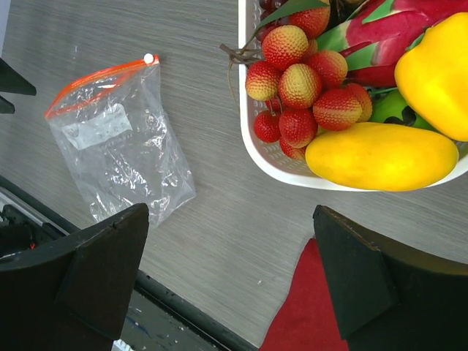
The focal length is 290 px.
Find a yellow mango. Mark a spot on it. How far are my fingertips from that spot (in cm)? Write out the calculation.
Where the fingertips would meet: at (229, 209), depth ≈ 14.9 cm
Yellow mango: at (368, 156), depth ≈ 23.2 cm
Ahead = object depth − fingertip depth = 23.2 − 14.9 = 8.3 cm
Right of the fingertips ≈ 11.1 cm
Down from the fingertips ≈ -3.3 cm
Straight-line distance = √(ahead² + right² + down²) = √(8.3² + 11.1² + (-3.3)²) = 14.2 cm
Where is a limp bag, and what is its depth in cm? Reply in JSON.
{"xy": [114, 135], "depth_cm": 52.4}
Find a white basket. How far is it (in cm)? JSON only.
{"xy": [289, 171], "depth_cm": 31.4}
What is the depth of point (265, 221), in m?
0.414
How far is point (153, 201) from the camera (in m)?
0.493
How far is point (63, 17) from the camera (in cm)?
56.8
